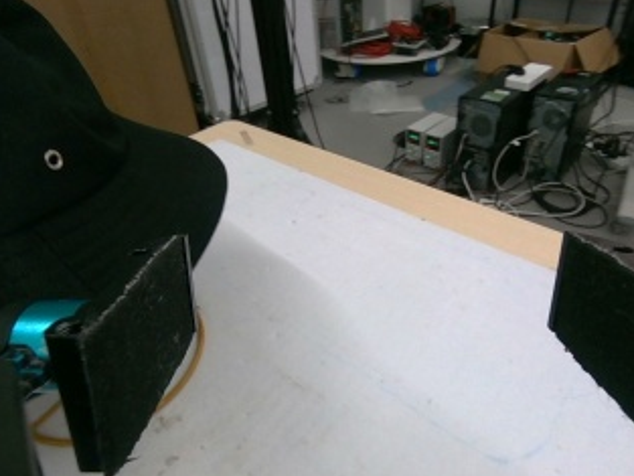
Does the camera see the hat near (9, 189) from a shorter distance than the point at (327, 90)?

Yes

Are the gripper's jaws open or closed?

The gripper is open, with its two jaws far apart.

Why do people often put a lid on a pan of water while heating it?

A lid keeps the heat in, so the water boils sooner.

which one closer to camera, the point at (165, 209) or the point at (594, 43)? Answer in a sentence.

It looks like the point at (165, 209) is nearer.

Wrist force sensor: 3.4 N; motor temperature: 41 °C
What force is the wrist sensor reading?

3.4 N

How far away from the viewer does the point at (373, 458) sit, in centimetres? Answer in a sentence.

That's 29.1 cm.

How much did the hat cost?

The photo doesn't show what the hat cost, so I can't tell.

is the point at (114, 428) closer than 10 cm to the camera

Yes

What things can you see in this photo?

I can see a dark hat, a table with a white top, two black gripper jaws, a cardboard box, some black computer-like boxes and a lot of cables.

